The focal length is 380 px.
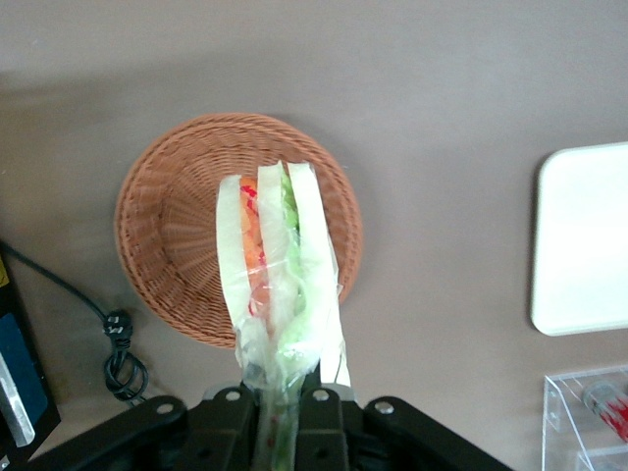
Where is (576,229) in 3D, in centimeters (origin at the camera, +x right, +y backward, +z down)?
(35.3, -51.3, -1.6)

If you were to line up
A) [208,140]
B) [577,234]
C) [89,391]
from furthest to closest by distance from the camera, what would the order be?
[89,391], [577,234], [208,140]

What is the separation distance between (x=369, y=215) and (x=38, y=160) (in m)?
0.426

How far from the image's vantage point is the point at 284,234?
0.531 feet

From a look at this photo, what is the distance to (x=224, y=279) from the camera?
0.156m

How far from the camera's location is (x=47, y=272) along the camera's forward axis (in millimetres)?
515

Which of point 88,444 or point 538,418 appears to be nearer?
point 88,444

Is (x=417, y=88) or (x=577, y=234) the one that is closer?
(x=417, y=88)

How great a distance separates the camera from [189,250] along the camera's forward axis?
499 millimetres

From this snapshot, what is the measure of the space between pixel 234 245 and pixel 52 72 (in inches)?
17.55

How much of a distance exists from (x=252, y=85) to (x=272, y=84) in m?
0.024

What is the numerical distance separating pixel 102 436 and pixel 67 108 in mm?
488

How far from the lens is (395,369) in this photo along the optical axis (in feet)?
1.888

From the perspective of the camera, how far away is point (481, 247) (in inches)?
20.62

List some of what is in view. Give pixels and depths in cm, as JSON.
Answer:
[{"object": "basket", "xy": [172, 226], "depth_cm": 49.1}, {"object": "sandwich", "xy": [278, 265], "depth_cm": 15.5}]

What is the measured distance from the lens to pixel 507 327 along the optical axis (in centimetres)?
55.9

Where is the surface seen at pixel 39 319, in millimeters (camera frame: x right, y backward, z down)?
(-393, -536, 112)

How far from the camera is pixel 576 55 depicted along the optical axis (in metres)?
0.457
